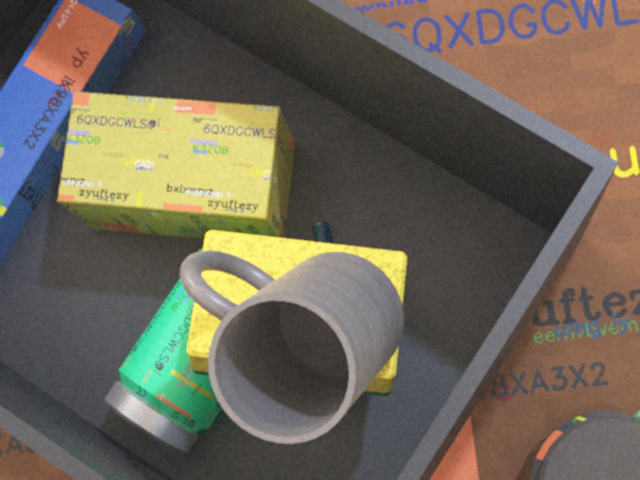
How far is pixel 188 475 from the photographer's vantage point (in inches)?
29.55

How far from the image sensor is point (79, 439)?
2.167 feet

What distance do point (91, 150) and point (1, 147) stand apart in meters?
0.08

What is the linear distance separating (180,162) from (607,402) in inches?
11.07

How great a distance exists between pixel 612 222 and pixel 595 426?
195 millimetres

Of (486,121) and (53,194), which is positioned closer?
(486,121)

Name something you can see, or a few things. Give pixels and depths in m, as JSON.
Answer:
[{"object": "mug", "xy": [293, 347], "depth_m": 0.647}]

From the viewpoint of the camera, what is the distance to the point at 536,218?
74.8 cm

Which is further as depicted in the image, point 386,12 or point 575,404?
point 386,12

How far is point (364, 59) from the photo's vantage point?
660 millimetres

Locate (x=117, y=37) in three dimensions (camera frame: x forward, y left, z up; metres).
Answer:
(0.776, 0.123, 0.123)

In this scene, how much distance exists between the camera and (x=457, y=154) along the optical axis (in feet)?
2.37

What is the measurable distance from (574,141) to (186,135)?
227 mm

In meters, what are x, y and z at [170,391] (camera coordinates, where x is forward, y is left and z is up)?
(0.701, 0.082, -0.083)

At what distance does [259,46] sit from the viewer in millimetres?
771

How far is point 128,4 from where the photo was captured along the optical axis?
81.6 centimetres

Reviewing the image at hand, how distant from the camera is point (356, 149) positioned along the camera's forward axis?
78.1cm
